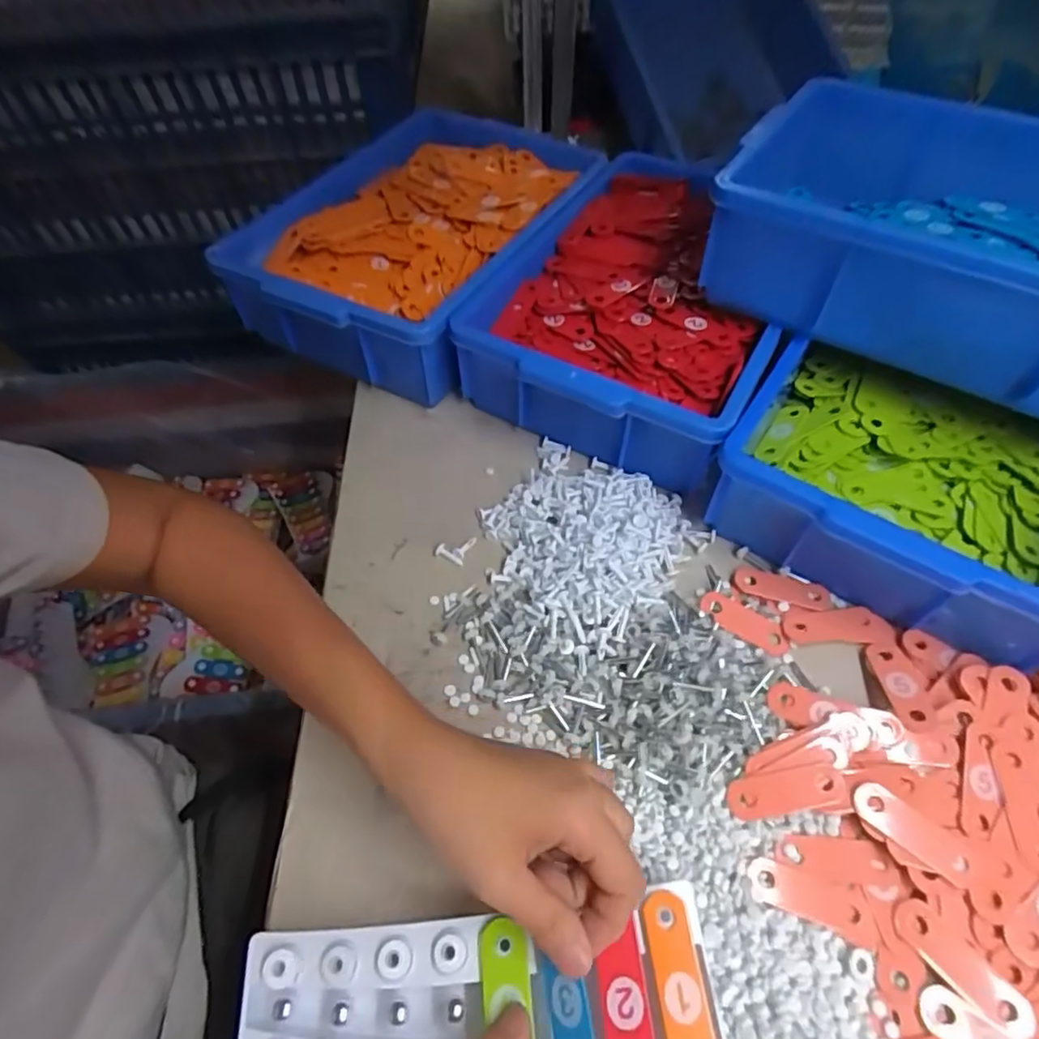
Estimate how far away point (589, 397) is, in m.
0.52
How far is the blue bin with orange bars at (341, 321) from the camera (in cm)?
62.0
